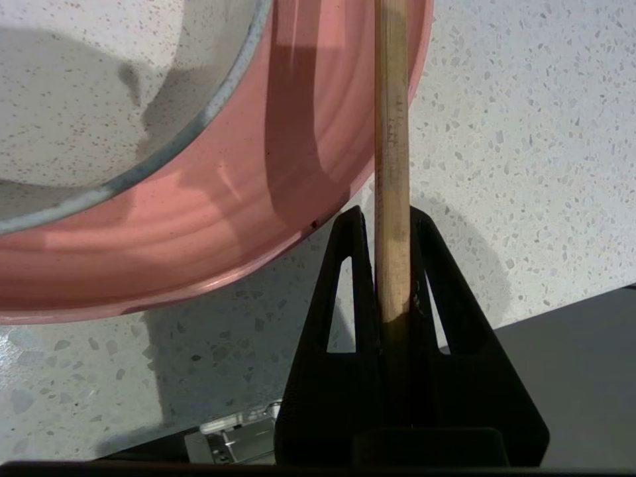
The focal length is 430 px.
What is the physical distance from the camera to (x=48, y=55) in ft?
0.406

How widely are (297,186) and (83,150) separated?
6.2 centimetres

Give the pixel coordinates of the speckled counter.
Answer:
[577,132]

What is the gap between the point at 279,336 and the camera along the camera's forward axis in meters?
0.147

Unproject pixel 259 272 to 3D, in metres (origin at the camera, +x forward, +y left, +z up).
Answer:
(0.144, 0.020, -0.011)

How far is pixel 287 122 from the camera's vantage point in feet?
0.452

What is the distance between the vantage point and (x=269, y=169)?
5.28 inches

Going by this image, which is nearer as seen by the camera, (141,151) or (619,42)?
(141,151)

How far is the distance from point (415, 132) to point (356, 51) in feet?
0.137

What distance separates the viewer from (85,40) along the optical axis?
0.127 meters

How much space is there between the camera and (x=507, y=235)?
187 millimetres

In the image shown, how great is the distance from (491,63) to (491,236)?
76mm

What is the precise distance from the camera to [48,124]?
0.124 meters

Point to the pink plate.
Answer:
(214, 218)

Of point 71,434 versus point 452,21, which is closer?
point 71,434

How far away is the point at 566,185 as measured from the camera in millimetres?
203

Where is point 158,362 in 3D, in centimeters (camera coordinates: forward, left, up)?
(13.2, 4.8, -3.8)

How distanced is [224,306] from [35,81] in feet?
0.272
